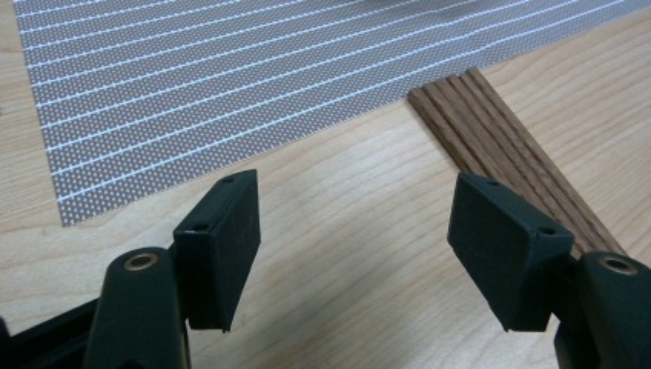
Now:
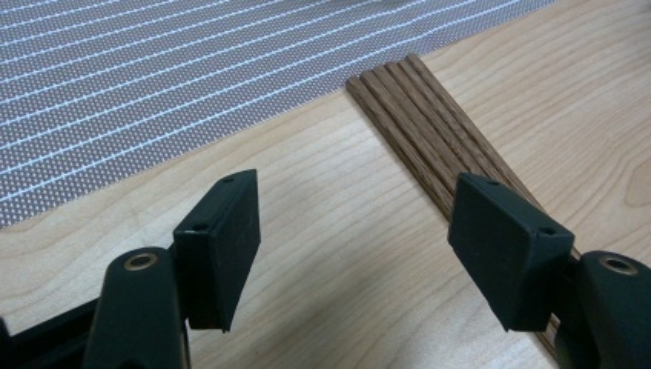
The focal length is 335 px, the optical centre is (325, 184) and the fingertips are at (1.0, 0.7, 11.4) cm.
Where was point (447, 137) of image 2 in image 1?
[511, 155]
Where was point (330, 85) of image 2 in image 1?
[392, 95]
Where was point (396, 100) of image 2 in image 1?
[460, 114]
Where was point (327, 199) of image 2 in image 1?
[394, 209]
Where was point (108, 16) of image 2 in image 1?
[157, 17]
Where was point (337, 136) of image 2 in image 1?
[401, 146]
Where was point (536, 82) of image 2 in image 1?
[596, 102]
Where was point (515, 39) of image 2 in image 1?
[573, 56]
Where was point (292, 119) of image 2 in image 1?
[355, 127]
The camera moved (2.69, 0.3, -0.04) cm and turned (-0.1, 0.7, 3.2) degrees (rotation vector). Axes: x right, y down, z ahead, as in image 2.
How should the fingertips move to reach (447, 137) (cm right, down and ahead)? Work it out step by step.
Same point in image 1: (511, 155)
Lens distortion: small
Corrected for the turn = (511, 155) rotated by (0.1, -0.7, -3.2) degrees = (504, 144)
Parallax in x = 504 − 447 = 57 px
Pixels from centre = 504 − 325 = 179 px
Depth = (focal length × move right − pixels from centre × move ahead) ÷ parallax = (335 × 2.69 − 179 × (-0.04)) ÷ 57 = (901.15 − (-7.16)) ÷ 57 = 908.31 ÷ 57 = 15.9 cm
Right of the camera = (x − centre x) × depth ÷ focal length = (447 − 325) × 15.9 ÷ 335 = 5.8 cm
Down from the camera = (y − centre y) × depth ÷ focal length = (137 − 184) × 15.9 ÷ 335 = -2.2 cm
Offset = (right, down, depth) − fingertips = (5.8, -2.2, 15.9) − (1.0, 0.7, 11.4) = (4.8, -2.9, 4.5) cm
If I closed now, would that point be between the fingertips? no
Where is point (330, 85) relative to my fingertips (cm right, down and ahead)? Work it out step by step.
Same point in image 1: (392, 95)
Lens distortion: small
Corrected for the turn = (392, 95) rotated by (0.1, -0.7, -3.2) degrees = (383, 91)
Parallax in x = 383 − 330 = 53 px
Pixels from centre = 383 − 325 = 58 px
Depth = (focal length × move right − pixels from centre × move ahead) ÷ parallax = (335 × 2.69 − 58 × (-0.04)) ÷ 53 = (901.15 − (-2.32)) ÷ 53 = 903.47 ÷ 53 = 17.0 cm
Right of the camera = (x − centre x) × depth ÷ focal length = (330 − 325) × 17.0 ÷ 335 = 0.3 cm
Down from the camera = (y − centre y) × depth ÷ focal length = (85 − 184) × 17.0 ÷ 335 = -5.0 cm
Offset = (right, down, depth) − fingertips = (0.3, -5.0, 17.0) − (1.0, 0.7, 11.4) = (-0.7, -5.7, 5.6) cm
If I closed now, would that point be between the fingertips? no
